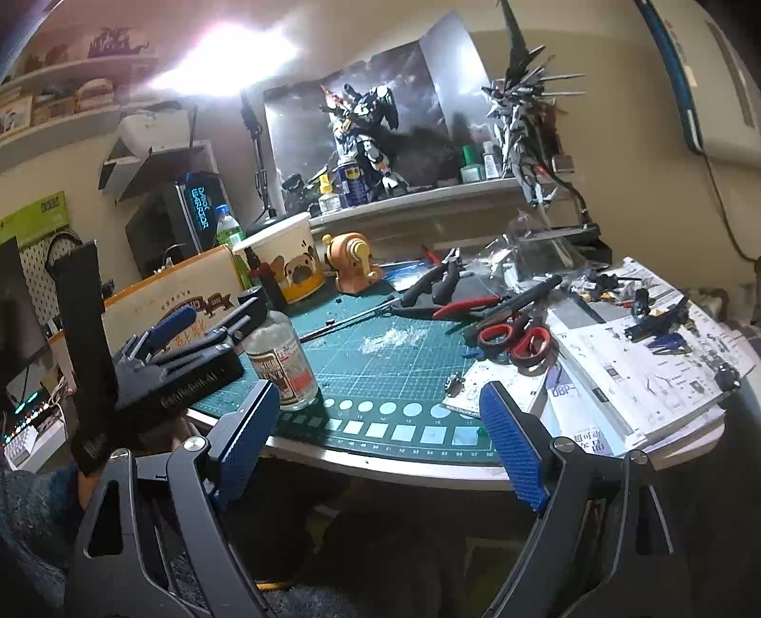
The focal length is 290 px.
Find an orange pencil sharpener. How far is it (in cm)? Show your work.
Pixel: (354, 265)
Endpoints: (342, 234), (364, 290)
Size in pixels = √((364 − 342)² + (290 − 234)²) = 60 px
True size ≈ 10.4 cm
Depth = focal length × true size / size in pixels = 290 × 10.4 / 60 = 50.3 cm
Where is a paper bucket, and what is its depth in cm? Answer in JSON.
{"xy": [287, 265], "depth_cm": 52.4}
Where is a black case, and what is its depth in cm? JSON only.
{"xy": [200, 209], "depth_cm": 68.4}
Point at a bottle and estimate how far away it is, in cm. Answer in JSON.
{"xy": [281, 363], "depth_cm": 23.4}
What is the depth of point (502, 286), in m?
0.364
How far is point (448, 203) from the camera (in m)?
0.580
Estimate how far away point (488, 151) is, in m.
0.476
